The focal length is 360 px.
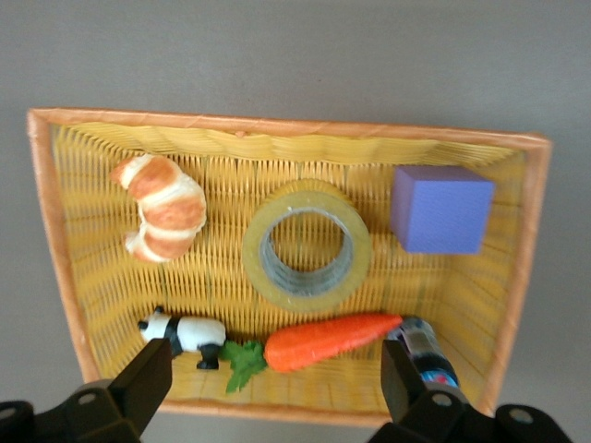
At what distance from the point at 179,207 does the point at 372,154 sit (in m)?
0.169

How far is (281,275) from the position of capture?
1.112ft

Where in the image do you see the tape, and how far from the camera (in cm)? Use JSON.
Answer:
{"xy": [307, 245], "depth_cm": 35.9}

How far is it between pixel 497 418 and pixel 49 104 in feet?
1.307

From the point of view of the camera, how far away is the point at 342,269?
0.327m

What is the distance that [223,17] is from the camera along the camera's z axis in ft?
0.983

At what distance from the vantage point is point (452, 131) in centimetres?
26.3

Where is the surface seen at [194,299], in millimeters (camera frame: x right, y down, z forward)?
(-110, 79, 379)

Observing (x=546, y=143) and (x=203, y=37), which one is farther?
(x=203, y=37)

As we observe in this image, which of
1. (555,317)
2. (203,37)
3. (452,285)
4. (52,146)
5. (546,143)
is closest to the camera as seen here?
(546,143)

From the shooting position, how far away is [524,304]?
1.239 feet

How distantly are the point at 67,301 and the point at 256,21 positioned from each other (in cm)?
29.3

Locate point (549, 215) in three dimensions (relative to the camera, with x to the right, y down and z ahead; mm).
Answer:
(245, -10, 346)

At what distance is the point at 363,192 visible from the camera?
0.341 metres

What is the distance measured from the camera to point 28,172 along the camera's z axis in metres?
0.345

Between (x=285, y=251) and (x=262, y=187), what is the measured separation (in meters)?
0.069

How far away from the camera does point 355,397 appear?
364 mm

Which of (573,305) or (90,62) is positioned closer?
(90,62)
